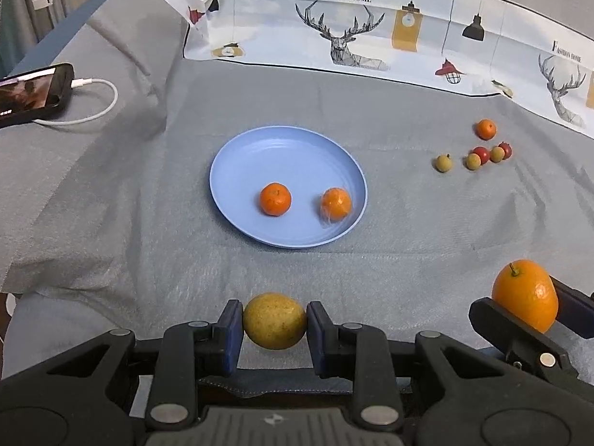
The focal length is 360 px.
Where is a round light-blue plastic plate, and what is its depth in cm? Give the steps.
Position in the image: (288, 151)
Endpoints: (209, 187), (367, 187)
Apparent size = 367 − 209 = 158 px
Actual size ≈ 19.6 cm
Distance = focal length × actual size / apparent size = 360 × 19.6 / 158 = 44.7 cm
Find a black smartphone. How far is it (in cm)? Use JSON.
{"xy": [9, 102], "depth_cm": 27.1}
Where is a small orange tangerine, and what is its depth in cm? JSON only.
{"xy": [485, 128], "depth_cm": 55.8}
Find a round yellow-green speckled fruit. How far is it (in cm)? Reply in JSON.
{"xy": [274, 321], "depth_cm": 12.8}
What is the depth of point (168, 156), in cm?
47.6
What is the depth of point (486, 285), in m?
0.396
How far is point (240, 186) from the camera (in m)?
0.445
